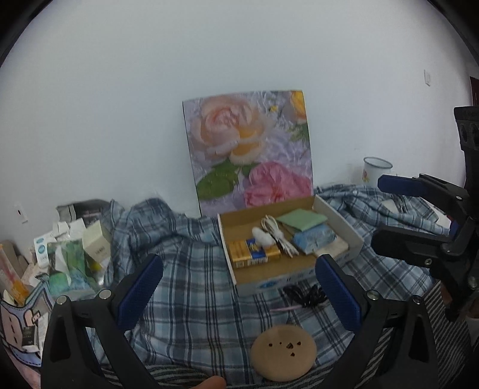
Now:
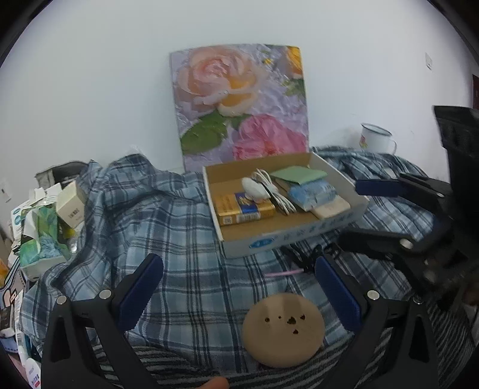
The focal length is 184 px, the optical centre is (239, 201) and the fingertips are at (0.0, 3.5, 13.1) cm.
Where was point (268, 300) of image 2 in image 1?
[272, 330]
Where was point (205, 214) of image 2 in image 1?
[220, 257]
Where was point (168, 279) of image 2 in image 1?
[190, 312]
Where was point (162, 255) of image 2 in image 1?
[184, 293]
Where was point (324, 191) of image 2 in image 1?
[324, 236]
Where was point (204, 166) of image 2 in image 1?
[219, 214]
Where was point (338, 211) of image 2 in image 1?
[337, 252]
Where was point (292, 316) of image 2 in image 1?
[291, 342]
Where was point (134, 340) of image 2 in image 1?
[161, 360]
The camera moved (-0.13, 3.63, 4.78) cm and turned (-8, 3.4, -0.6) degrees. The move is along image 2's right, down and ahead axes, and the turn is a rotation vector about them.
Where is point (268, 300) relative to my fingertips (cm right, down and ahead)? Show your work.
In image 1: (272, 330)
Lens distortion: too large to triangulate
Depth by eye ~ 16.5 cm
Right of the camera ~ 2.9 cm
Down from the camera ~ 9.9 cm
Offset = (right, down, depth) - fingertips = (2.9, 9.9, 16.5) - (0.0, 3.5, 13.1) = (2.9, 6.4, 3.4) cm
If I closed now, would that point be between the fingertips? no
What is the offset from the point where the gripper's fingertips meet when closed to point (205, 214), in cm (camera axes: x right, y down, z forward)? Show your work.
In image 1: (220, 257)
Lens distortion: too large to triangulate
Depth by eye ~ 29.8 cm
Right of the camera = (x - centre x) * depth / focal length = (205 - 239) * 29.8 / 184 = -5.5 cm
Down from the camera = (y - centre y) * depth / focal length = (214 - 201) * 29.8 / 184 = 2.1 cm
Offset = (right, down, depth) - fingertips = (-5.5, 2.1, 29.8) - (0.0, 3.5, 13.1) = (-5.5, -1.4, 16.7) cm
If I closed now, would that point be between the fingertips? no
